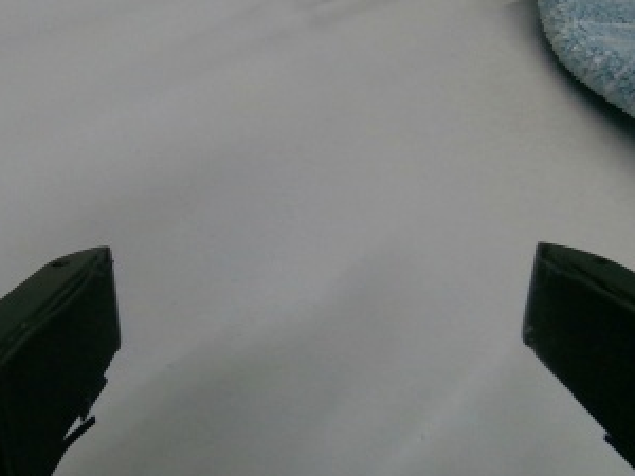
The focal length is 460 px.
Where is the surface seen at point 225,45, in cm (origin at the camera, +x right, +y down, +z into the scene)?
(-4.5, -9.3, 21.7)

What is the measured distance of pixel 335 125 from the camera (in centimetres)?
19.5

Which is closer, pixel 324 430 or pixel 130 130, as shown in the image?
pixel 324 430

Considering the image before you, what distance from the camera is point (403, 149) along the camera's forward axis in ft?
0.630

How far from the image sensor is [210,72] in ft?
0.670

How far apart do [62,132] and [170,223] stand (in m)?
0.064

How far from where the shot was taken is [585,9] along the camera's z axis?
0.229m

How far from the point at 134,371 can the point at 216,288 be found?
3.5cm

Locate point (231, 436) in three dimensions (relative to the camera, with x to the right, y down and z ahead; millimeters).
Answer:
(-23, 53, 121)

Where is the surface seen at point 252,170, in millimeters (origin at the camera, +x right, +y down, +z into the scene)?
(-25, -26, 175)

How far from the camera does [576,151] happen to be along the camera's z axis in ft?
0.673

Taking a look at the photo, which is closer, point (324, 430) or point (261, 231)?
point (324, 430)

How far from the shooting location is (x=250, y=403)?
0.417ft

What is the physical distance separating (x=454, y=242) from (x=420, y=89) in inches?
3.30

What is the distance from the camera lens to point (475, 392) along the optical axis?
0.139 meters

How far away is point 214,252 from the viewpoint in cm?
15.2

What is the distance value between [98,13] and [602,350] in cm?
24.6

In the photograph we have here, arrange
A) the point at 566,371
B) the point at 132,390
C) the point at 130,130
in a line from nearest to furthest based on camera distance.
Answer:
the point at 566,371
the point at 132,390
the point at 130,130

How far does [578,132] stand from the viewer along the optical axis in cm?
21.2

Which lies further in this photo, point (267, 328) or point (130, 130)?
point (130, 130)

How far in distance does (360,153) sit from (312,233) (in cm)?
4.6

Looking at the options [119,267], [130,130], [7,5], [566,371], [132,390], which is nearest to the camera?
[566,371]

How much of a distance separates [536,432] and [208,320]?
9.9cm
